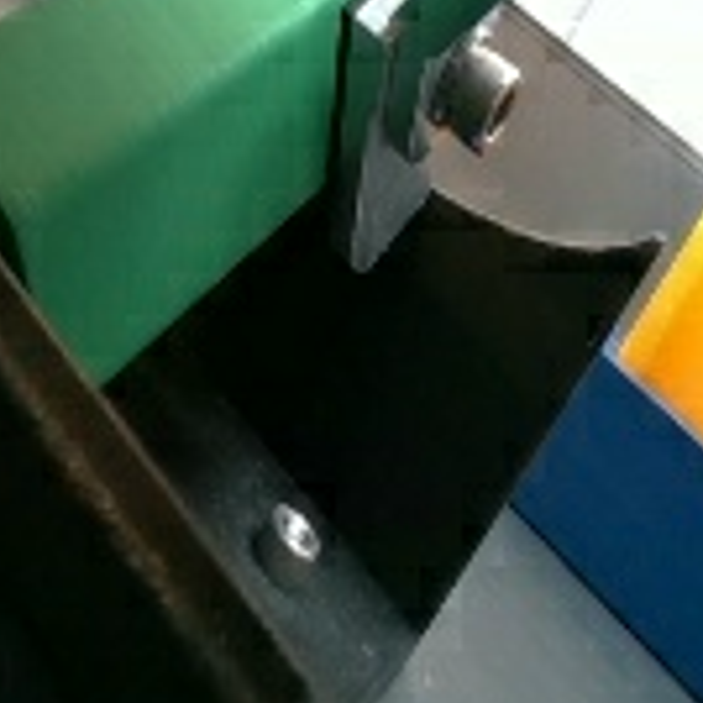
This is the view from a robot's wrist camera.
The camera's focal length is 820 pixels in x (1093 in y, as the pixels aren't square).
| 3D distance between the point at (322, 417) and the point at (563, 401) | 4.4 cm |
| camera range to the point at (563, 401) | 14.9 cm |
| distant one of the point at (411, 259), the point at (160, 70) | The point at (411, 259) |
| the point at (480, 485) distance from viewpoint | 15.3 cm |
